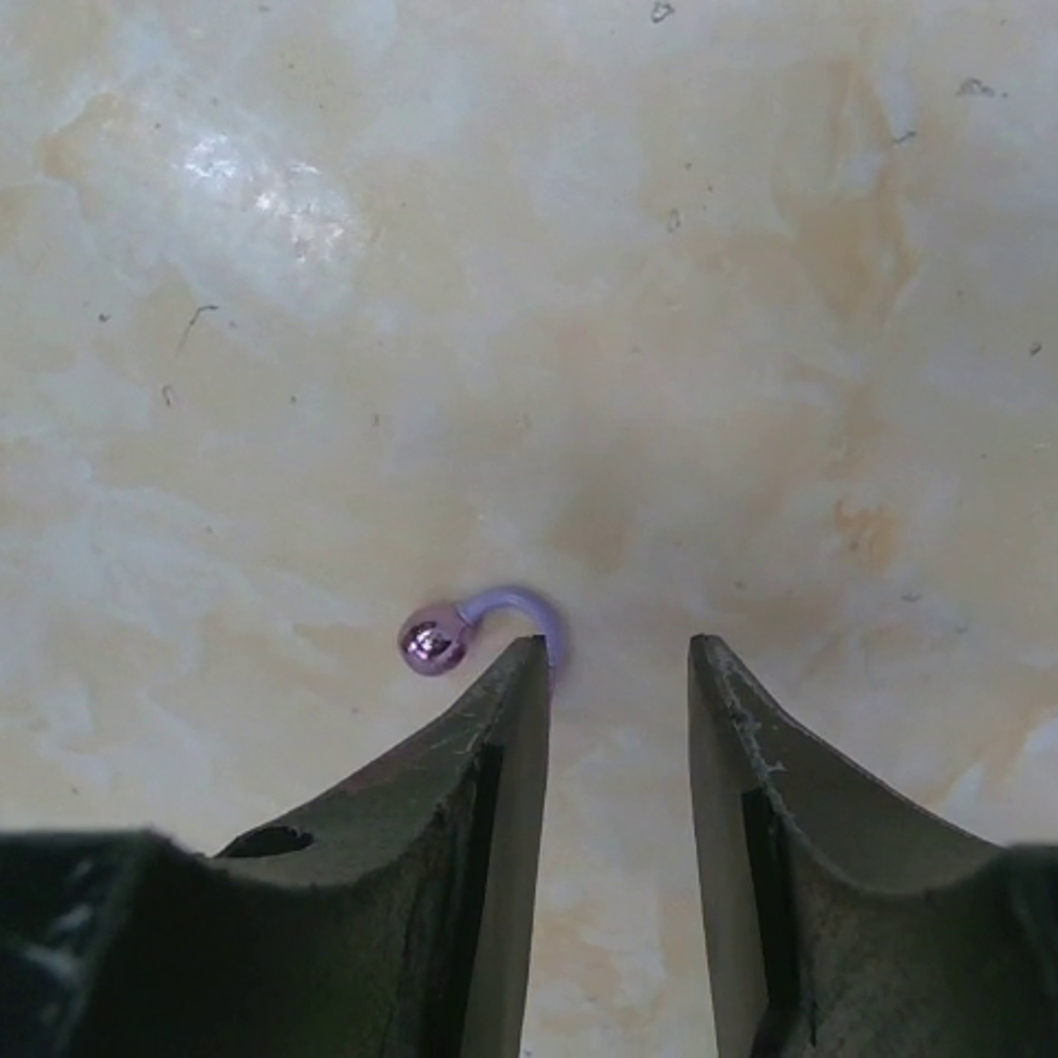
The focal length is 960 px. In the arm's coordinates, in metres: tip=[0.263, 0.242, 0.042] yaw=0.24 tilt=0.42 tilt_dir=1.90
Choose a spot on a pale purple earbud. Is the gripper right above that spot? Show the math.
Pale purple earbud: at (437, 629)
Going straight down, the gripper lands at: (625, 580)
Offset right in the image ≈ -0.036 m
Offset up in the image ≈ -0.012 m
Image right, in the arm's axes = (cos(yaw), sin(yaw)) = (cos(0.24), sin(0.24)) = (0.971, 0.238)
Image up, in the arm's axes = (-sin(yaw), cos(yaw)) = (-0.238, 0.971)
Move = offset right * image right + offset up * image up = -0.036 * (0.971, 0.238) + (-0.012) * (-0.238, 0.971) = (-0.032, -0.020) m
Target = tip + move = (0.263, 0.242) + (-0.032, -0.020) = (0.231, 0.222) m
Length of the move = sqrt((-0.032)^2 + (-0.020)^2) = 0.038 m
Lined up (within 0.02 m)? 0.038 >= 0.02, so no
